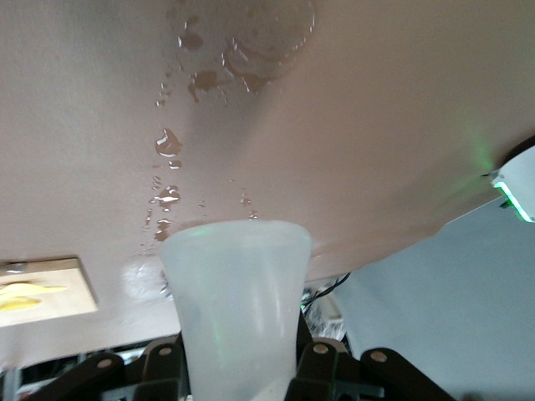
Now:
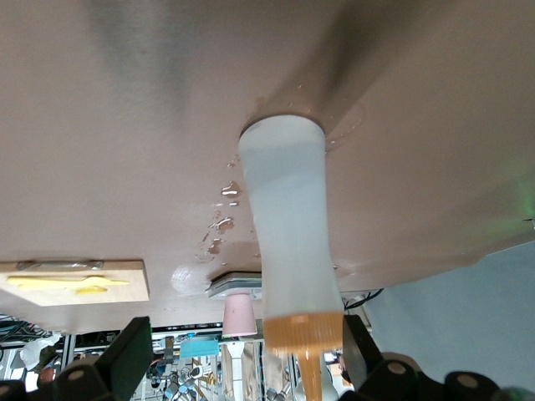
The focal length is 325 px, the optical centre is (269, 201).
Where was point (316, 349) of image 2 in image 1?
moved
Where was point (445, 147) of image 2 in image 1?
[408, 72]
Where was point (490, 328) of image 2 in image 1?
[453, 300]
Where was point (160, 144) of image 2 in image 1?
[56, 65]
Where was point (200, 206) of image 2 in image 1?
[133, 172]
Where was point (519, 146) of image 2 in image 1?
[483, 71]
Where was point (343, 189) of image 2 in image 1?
[299, 138]
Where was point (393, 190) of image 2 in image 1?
[354, 139]
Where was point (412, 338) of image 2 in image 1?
[382, 321]
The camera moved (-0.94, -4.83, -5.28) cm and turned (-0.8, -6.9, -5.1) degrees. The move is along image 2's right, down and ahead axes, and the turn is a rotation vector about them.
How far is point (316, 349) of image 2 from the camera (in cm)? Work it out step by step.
In image 1: it moved, so can't triangulate
Depth by eye ≈ 18.4 cm
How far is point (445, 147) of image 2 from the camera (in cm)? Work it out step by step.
In image 1: (408, 72)
Lens distortion: small
Corrected for the turn = (408, 72) rotated by (0.8, 6.9, 5.1) degrees = (470, 74)
Parallax in y = 74 - 147 = -73 px
Pixels from centre = 74 - 201 = -127 px
Depth = (focal length · move down - pixels from centre · move ahead) / parallax = (325 · (-4.83) - (-127) · (-5.28)) / (-73) = (-1569.75 - 670.56) / (-73) = -2240.31 / (-73) = 30.7 cm
